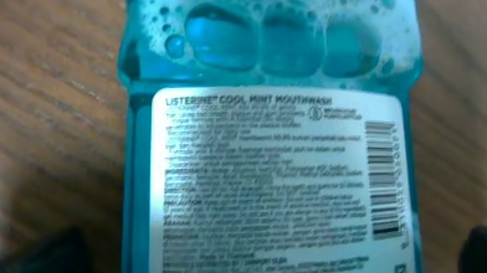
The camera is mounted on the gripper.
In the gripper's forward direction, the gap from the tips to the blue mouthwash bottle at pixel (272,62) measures 0.5 centimeters.
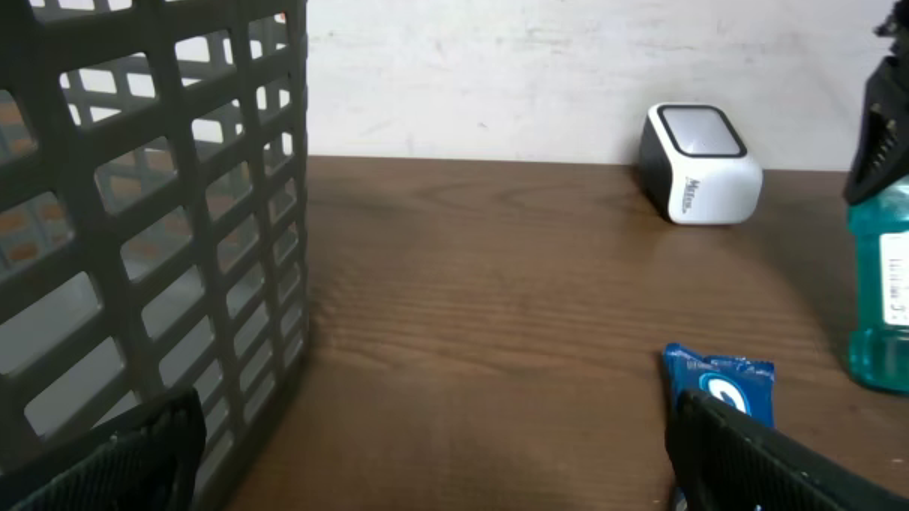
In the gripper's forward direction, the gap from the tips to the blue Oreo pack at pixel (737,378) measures 14.9 centimeters.
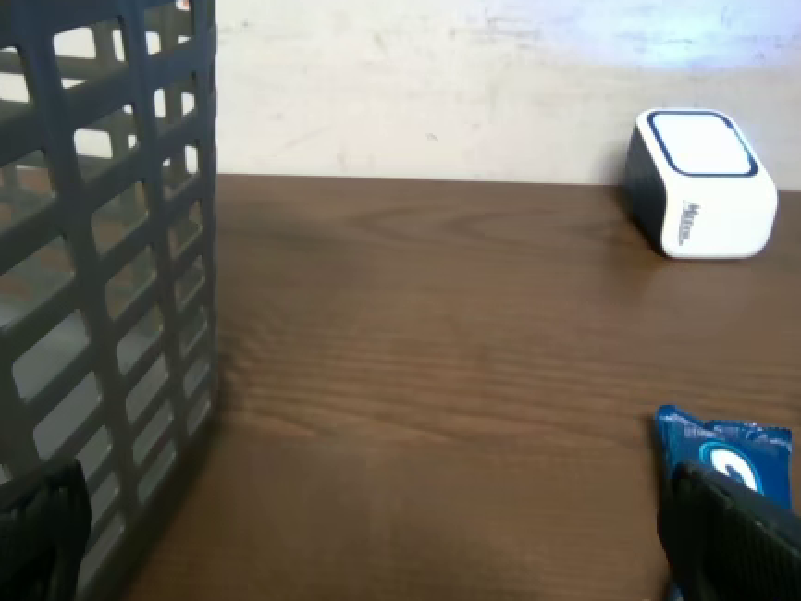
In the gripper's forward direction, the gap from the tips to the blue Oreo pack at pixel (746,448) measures 14.9 centimeters.
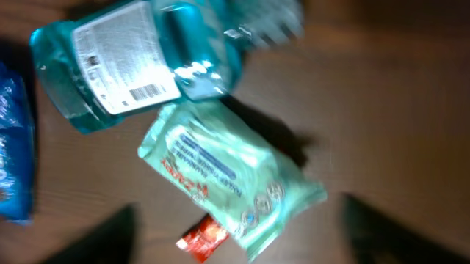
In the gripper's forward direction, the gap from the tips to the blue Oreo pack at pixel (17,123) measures 11.6 centimeters.
